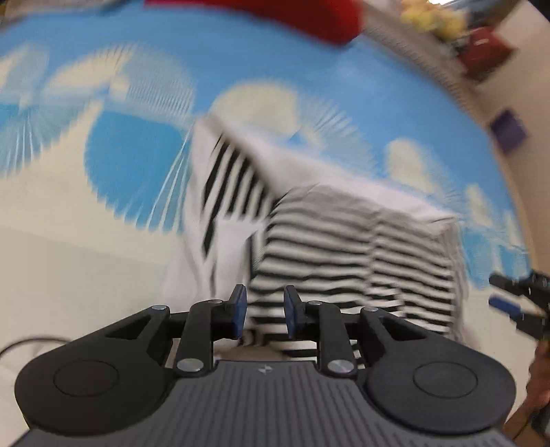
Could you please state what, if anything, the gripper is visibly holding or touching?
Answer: The gripper is not clearly holding anything, and whether it is touching the material in front of it cannot be determined.
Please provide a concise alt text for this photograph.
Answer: A black gripper in front of black-and-white striped, fabric-like material on a blue and cream patterned surface.
depth check: the spot at column 281, row 421 beyond the spot at column 304, row 19?
Answer: no
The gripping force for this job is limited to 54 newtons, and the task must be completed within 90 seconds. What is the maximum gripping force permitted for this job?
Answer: 54 newtons
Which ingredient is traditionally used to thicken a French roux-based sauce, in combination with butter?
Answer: Wheat flour
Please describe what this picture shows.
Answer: The picture is a blurry close view of soft-looking material with black and white stripes on a blue and cream patterned surface, with a black gripper along the bottom edge and something red at the top.
